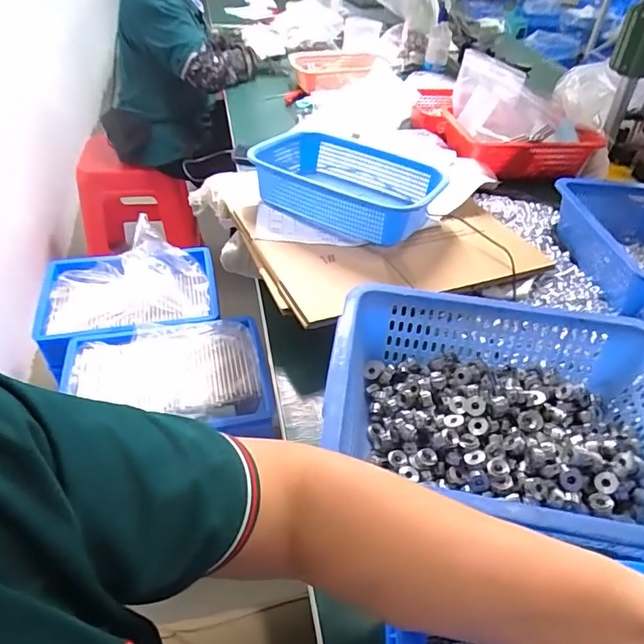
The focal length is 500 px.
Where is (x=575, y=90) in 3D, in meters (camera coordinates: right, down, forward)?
(0.533, -0.486, 1.050)

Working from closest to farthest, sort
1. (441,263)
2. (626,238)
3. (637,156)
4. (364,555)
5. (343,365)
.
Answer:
(364,555), (343,365), (441,263), (626,238), (637,156)

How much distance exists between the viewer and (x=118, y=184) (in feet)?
5.55

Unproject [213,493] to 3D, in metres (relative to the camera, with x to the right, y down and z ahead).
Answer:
(-0.060, 0.094, 0.274)

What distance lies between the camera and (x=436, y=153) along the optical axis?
105.8cm

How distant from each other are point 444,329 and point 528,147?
60.6cm

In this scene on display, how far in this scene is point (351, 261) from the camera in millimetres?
713

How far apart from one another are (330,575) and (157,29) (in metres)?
1.72

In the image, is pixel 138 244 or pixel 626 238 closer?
pixel 626 238

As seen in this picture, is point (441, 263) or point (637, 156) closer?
point (441, 263)

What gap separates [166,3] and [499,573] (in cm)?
177.5

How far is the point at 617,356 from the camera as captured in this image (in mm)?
575

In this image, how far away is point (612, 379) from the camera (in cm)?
58.7

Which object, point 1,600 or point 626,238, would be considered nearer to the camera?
point 1,600

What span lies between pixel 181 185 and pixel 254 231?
111.3 cm

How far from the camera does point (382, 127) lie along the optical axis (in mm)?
1462

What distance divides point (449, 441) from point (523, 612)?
237 mm

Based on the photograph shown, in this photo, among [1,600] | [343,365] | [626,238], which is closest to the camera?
[1,600]

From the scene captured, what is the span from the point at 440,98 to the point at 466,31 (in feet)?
2.31

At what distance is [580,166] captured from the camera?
1.05 meters

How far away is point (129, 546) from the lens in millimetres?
236

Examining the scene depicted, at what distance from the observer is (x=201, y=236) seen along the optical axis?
1997mm

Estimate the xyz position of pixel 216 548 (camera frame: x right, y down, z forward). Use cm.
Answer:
(-5.9, 12.7, 28.1)
